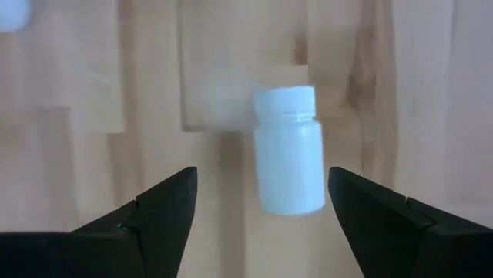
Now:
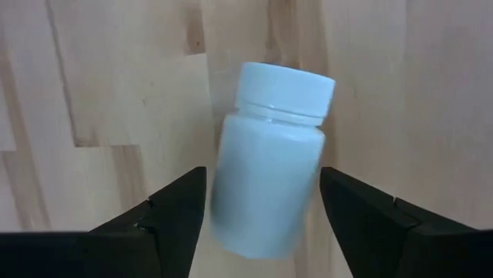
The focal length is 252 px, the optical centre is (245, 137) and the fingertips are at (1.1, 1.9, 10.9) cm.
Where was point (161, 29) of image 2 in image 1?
[274, 44]
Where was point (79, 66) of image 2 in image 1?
[198, 65]
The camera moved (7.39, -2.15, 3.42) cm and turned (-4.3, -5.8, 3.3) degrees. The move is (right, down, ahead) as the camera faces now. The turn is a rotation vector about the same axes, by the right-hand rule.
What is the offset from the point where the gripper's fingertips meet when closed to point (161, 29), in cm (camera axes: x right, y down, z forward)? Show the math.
Match in image 1: (274, 44)
Lens distortion: small
Without the rotation = (274, 44) rotated by (4.3, 5.8, -3.3) degrees = (295, 18)
Disparity in x = 295 − 161 = 134 px
Pixels from centre = 295 − 245 = 50 px
Depth = (focal length × move right − pixels from centre × move ahead) / disparity = (252 × 7.39 − 50 × 3.42) / 134 = (1862.28 − 171) / 134 = 1691.28 / 134 = 12.6 cm
Right of the camera = (x − centre x) × depth / focal length = (161 − 245) × 12.6 / 252 = -4.2 cm
Down from the camera = (y − centre y) × depth / focal length = (29 − 137) × 12.6 / 252 = -5.4 cm
Offset = (right, down, depth) − fingertips = (-4.2, -5.4, 12.6) − (1.1, 1.9, 10.9) = (-5.3, -7.3, 1.7) cm
Between the fingers? no
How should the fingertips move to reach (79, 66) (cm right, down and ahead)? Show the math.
Match in image 1: (198, 65)
Lens distortion: small
Without the rotation = (198, 65) rotated by (4.3, 5.8, -3.3) degrees = (219, 47)
Disparity in x = 219 − 79 = 140 px
Pixels from centre = 219 − 245 = -26 px
Depth = (focal length × move right − pixels from centre × move ahead) / disparity = (252 × 7.39 − (-26) × 3.42) / 140 = (1862.28 − (-88.92)) / 140 = 1951.2 / 140 = 13.9 cm
Right of the camera = (x − centre x) × depth / focal length = (79 − 245) × 13.9 / 252 = -9.2 cm
Down from the camera = (y − centre y) × depth / focal length = (66 − 137) × 13.9 / 252 = -3.9 cm
Offset = (right, down, depth) − fingertips = (-9.2, -3.9, 13.9) − (1.1, 1.9, 10.9) = (-10.3, -5.8, 3.0) cm
Between the fingers? no
